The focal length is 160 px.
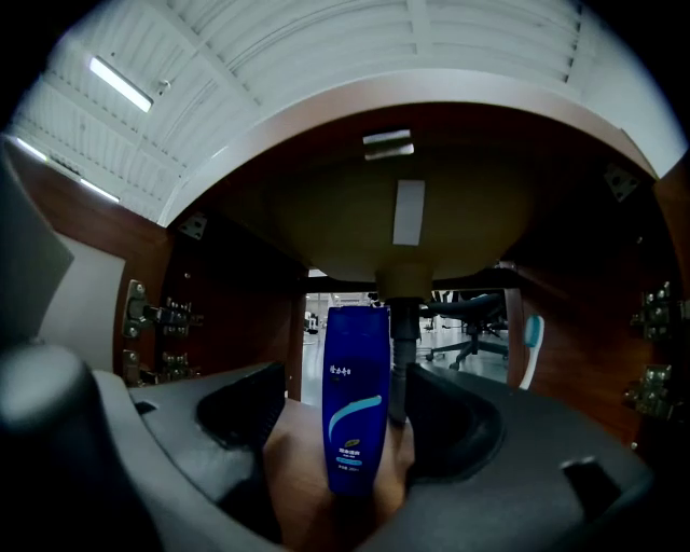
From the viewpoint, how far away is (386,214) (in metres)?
0.14

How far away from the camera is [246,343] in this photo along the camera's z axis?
0.28m

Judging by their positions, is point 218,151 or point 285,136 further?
point 218,151

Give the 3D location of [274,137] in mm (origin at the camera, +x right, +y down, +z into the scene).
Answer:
(-42, -87, 74)

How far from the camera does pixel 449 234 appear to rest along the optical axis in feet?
0.46

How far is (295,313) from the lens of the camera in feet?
1.46

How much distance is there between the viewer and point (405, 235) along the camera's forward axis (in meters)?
0.15

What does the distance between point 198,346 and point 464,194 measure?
14.91 inches

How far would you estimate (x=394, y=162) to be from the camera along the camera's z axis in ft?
0.39

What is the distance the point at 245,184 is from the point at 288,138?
54 mm

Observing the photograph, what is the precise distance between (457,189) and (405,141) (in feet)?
0.30

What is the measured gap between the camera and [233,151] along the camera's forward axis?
0.10 metres

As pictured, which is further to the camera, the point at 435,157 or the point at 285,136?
the point at 435,157

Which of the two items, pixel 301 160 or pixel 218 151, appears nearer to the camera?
pixel 301 160

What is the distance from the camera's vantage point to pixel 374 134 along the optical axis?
0.216 feet

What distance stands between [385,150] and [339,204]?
0.09 m

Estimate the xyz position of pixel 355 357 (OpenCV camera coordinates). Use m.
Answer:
(0.008, 0.056, 0.115)
